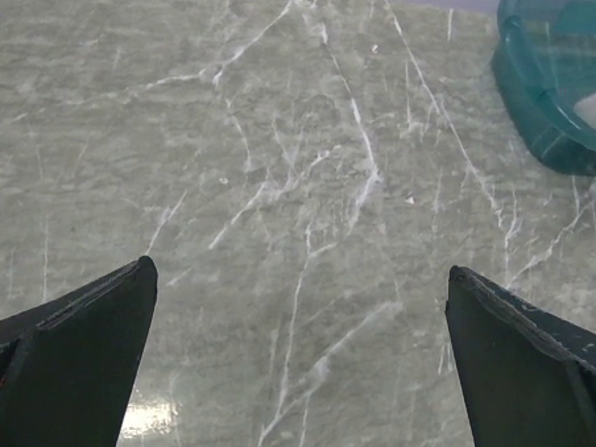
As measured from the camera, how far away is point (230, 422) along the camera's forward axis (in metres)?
0.368

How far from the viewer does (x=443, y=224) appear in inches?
19.27

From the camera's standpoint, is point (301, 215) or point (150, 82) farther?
point (150, 82)

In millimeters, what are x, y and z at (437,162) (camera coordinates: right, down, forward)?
(143, -62, 524)

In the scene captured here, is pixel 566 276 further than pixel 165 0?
No

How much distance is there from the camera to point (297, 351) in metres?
0.402

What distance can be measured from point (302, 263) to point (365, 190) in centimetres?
10.1

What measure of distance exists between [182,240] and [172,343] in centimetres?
8.4

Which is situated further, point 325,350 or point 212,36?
point 212,36

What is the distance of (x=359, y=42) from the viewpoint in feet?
1.910

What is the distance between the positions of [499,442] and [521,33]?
0.528 metres

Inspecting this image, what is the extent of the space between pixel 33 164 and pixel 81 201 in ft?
0.168

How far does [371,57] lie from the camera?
1.887 ft

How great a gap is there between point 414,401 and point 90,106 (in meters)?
0.374

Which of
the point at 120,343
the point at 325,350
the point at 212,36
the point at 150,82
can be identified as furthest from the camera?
the point at 212,36

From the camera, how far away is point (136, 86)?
48.4 cm

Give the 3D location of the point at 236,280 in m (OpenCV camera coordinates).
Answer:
(-0.049, 0.045, 0.418)

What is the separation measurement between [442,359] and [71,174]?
341 millimetres

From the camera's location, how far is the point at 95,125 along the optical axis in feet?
1.492

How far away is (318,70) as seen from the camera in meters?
0.547

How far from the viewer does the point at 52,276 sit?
1.273 feet

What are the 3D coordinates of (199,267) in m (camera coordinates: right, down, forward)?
(-0.078, 0.035, 0.416)

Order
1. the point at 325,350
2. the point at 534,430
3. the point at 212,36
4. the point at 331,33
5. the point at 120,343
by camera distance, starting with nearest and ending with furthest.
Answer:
the point at 534,430 < the point at 120,343 < the point at 325,350 < the point at 212,36 < the point at 331,33
